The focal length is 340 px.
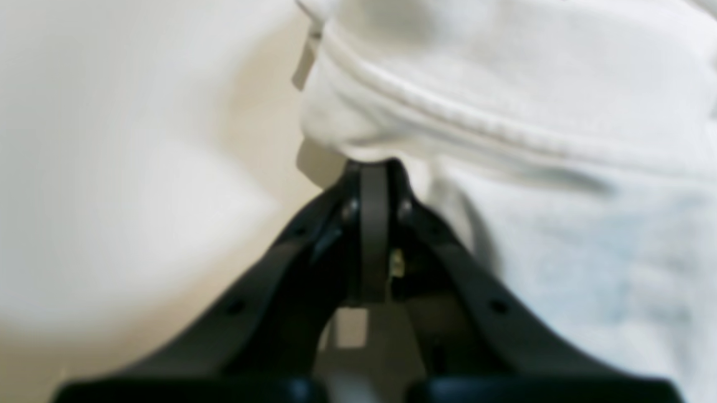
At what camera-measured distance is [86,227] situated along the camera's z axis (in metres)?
0.109

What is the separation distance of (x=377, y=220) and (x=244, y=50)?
2.84 inches

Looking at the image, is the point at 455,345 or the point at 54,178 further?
the point at 54,178

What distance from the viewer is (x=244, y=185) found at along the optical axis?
0.109m

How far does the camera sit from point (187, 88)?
11.1 centimetres

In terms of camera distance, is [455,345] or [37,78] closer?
[455,345]

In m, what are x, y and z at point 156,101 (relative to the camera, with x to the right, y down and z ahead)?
(-0.065, -0.032, 0.111)

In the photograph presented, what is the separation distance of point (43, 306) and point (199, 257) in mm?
50

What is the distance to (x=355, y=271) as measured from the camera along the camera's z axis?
101 millimetres

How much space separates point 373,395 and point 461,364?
5.5 centimetres

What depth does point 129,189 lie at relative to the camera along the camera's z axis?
10.9cm

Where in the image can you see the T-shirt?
(465, 113)

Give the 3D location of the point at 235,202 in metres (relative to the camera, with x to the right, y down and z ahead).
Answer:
(-0.039, 0.000, 0.109)

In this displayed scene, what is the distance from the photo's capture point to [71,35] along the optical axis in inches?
4.44

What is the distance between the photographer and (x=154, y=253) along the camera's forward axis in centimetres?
10.8

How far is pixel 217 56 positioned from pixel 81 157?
0.054 m

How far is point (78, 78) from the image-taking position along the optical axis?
112mm
